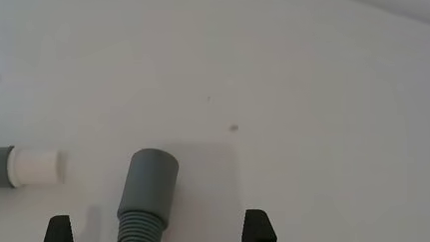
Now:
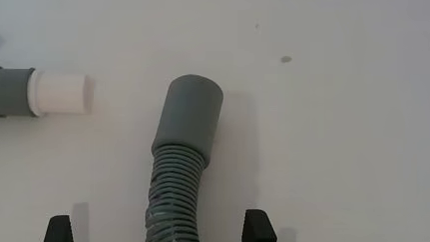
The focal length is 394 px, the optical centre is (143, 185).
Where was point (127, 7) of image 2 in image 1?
[95, 87]
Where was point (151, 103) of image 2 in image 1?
[118, 171]
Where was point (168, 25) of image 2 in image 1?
[131, 102]
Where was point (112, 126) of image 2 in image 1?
[83, 193]
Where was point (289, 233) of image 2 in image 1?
out of view
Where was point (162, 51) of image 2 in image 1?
[126, 125]
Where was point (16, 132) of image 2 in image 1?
out of view
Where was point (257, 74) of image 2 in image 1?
[210, 143]
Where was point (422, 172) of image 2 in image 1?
[353, 225]
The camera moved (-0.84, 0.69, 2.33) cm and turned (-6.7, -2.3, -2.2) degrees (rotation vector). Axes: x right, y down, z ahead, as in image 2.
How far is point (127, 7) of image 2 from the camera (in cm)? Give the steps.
Match in image 1: (95, 87)
Lens distortion: small
Without the rotation = (95, 87) rotated by (6.7, 2.3, 2.2) degrees = (114, 35)
Parallax in y = 35 - 7 = 28 px
Pixels from centre = 35 - 185 = -150 px
Depth = (focal length * move down - pixels from centre * move ahead) / parallax = (394 * 0.69 - (-150) * 2.33) / 28 = (271.86 - (-349.5)) / 28 = 621.36 / 28 = 22.2 cm
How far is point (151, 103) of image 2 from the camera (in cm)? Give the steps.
Match in image 1: (118, 171)
Lens distortion: small
Without the rotation = (118, 171) rotated by (6.7, 2.3, 2.2) degrees = (135, 124)
Parallax in y = 124 - 103 = 21 px
Pixels from centre = 124 - 185 = -61 px
Depth = (focal length * move down - pixels from centre * move ahead) / parallax = (394 * 0.69 - (-61) * 2.33) / 21 = (271.86 - (-142.13)) / 21 = 413.99 / 21 = 19.7 cm
